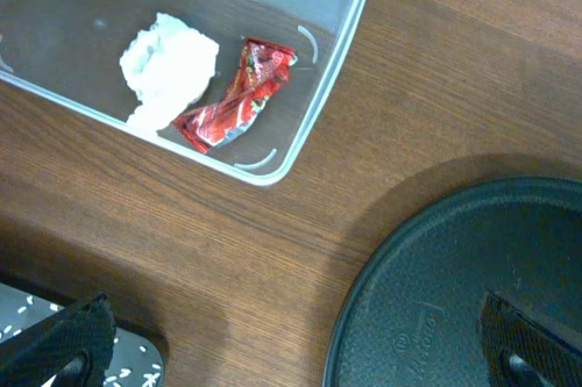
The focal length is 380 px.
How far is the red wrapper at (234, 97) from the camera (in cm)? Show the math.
True size ≈ 11.1 cm
Endpoints: (193, 144), (282, 45)
Size in pixels = √((282 - 193)² + (144 - 45)²) = 133 px
Distance from the camera = focal length · true size / size in pixels = 380 · 11.1 / 133 = 31.7 cm
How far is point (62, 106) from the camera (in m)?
0.328
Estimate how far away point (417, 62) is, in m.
0.354
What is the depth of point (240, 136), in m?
0.331
